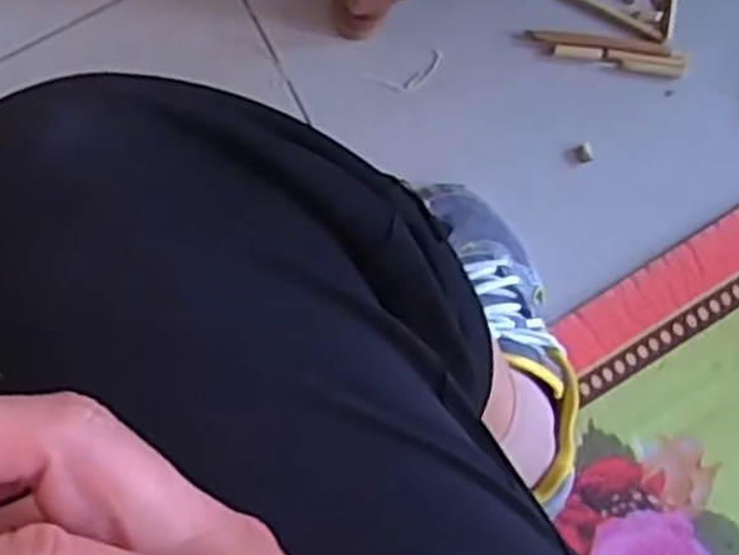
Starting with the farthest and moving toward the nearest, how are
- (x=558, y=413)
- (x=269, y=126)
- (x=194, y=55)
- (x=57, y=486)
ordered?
(x=194, y=55), (x=558, y=413), (x=269, y=126), (x=57, y=486)

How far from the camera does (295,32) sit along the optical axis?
656mm

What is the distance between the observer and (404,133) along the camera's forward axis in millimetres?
664

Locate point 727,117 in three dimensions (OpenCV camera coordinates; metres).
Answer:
(0.266, -0.118, 0.675)

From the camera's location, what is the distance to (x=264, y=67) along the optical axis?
650mm

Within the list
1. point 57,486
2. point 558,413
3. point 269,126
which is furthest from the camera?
point 558,413

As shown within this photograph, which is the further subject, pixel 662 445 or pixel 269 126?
pixel 662 445

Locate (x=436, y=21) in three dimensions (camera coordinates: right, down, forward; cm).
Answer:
(4.8, -18.4, 65.6)

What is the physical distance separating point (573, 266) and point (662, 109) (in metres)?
0.135

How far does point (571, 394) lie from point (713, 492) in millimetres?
178

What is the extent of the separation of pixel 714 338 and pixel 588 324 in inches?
3.64

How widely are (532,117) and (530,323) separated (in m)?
0.175

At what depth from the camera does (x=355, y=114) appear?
66.2 centimetres

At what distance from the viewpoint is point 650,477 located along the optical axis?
2.156 feet

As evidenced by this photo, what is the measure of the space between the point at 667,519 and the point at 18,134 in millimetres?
566

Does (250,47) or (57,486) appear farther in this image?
(250,47)

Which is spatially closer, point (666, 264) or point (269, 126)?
point (269, 126)

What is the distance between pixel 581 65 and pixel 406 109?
0.133m

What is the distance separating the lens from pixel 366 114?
2.171ft

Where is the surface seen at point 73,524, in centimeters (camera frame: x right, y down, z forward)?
(-5.7, 4.7, 16.8)

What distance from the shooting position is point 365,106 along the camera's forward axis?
0.661 meters

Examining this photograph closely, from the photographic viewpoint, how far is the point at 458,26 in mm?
657

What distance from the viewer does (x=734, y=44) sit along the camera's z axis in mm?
680
